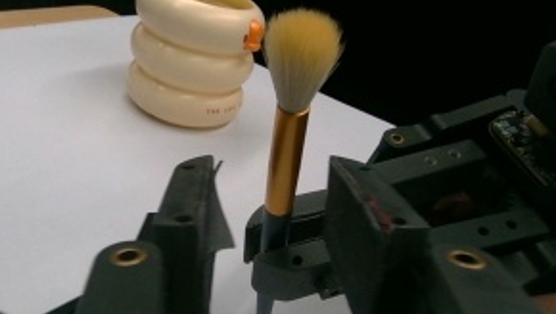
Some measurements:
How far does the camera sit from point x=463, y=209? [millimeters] about 175 millimeters
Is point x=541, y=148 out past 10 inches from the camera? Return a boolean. false
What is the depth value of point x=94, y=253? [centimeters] about 20.6 centimeters
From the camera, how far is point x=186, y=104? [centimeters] about 32.2 centimeters
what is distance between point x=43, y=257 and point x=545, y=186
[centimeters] about 21.3 centimeters
